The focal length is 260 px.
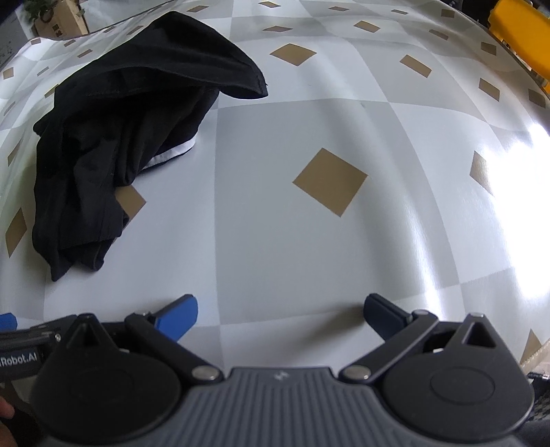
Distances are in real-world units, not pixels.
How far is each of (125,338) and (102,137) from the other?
0.466 ft

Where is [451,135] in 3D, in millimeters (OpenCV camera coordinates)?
(179, -106, 212)

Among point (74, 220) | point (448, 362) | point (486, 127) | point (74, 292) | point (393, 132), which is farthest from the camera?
point (486, 127)

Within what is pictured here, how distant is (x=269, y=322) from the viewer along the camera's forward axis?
0.489 feet

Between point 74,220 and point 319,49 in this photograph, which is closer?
point 74,220

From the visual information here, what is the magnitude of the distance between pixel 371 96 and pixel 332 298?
20.5cm

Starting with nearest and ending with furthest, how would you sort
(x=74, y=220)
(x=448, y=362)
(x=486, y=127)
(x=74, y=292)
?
(x=448, y=362) < (x=74, y=220) < (x=74, y=292) < (x=486, y=127)

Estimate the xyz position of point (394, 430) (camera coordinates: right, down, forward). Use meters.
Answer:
(0.022, 0.038, 0.036)

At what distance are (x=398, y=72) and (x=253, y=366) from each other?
13.55 inches

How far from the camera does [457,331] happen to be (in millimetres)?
67

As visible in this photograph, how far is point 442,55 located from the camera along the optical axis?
1.003 feet

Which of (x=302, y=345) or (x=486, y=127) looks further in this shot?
(x=486, y=127)

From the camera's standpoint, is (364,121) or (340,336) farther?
(364,121)

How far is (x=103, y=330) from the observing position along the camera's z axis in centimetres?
6.6

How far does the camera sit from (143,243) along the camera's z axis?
0.549 feet

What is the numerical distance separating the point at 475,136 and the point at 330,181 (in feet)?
0.673

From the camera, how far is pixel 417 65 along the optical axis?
0.264 metres

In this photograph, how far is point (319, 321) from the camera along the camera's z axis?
149 millimetres

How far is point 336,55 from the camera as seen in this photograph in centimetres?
25.5

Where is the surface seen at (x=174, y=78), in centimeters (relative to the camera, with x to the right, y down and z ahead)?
(-7.0, -10.3, 13.3)

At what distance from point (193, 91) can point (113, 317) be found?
0.581ft

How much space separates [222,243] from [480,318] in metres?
0.152

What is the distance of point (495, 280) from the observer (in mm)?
156
